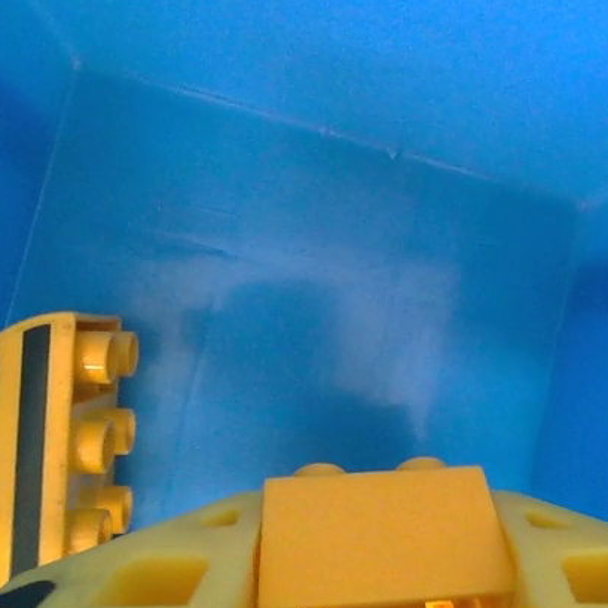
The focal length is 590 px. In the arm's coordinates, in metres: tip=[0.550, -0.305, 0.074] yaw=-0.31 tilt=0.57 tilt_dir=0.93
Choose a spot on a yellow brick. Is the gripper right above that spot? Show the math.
Yellow brick: at (381, 538)
Going straight down, the gripper lands at: (381, 527)
Offset right in the picture ≈ -0.004 m
Offset up in the picture ≈ 0.004 m
Picture right, in the arm's axes = (cos(yaw), sin(yaw)) = (cos(-0.31), sin(-0.31)) = (0.952, -0.305)
Picture up, in the arm's axes = (-sin(yaw), cos(yaw)) = (0.305, 0.952)
Move = offset right × picture right + offset up × picture up = -0.004 × (0.952, -0.305) + 0.004 × (0.305, 0.952) = (-0.003, 0.005) m
New position = tip + move = (0.550, -0.305) + (-0.003, 0.005) = (0.547, -0.300) m
Length of the move = √((-0.003)² + 0.005²) = 0.006 m
Lined up (within 0.02 m)? 0.006 < 0.02, so yes
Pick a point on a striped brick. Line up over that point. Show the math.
Striped brick: at (21, 464)
Going straight down, the gripper lands at: (381, 527)
Offset right in the picture ≈ -0.060 m
Offset up in the picture ≈ 0.008 m
Picture right, in the arm's axes = (cos(yaw), sin(yaw)) = (cos(-0.31), sin(-0.31)) = (0.952, -0.305)
Picture up, in the arm's axes = (-sin(yaw), cos(yaw)) = (0.305, 0.952)
Move = offset right × picture right + offset up × picture up = -0.060 × (0.952, -0.305) + 0.008 × (0.305, 0.952) = (-0.055, 0.026) m
New position = tip + move = (0.550, -0.305) + (-0.055, 0.026) = (0.495, -0.279) m
Length of the move = √((-0.055)² + 0.026²) = 0.061 m
Lined up before moving (within 0.02 m)? 0.061 ≥ 0.02, so no
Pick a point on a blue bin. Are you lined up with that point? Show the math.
Blue bin: at (336, 234)
Going straight down, the gripper lands at: (381, 527)
Offset right in the picture ≈ -0.003 m
Offset up in the picture ≈ 0.056 m
Picture right, in the arm's axes = (cos(yaw), sin(yaw)) = (cos(-0.31), sin(-0.31)) = (0.952, -0.305)
Picture up, in the arm's axes = (-sin(yaw), cos(yaw)) = (0.305, 0.952)
Move = offset right × picture right + offset up × picture up = -0.003 × (0.952, -0.305) + 0.056 × (0.305, 0.952) = (0.014, 0.054) m
New position = tip + move = (0.550, -0.305) + (0.014, 0.054) = (0.564, -0.251) m
Length of the move = √(0.014² + 0.054²) = 0.056 m
Lined up (within 0.02 m)? 0.056 ≥ 0.02, so no
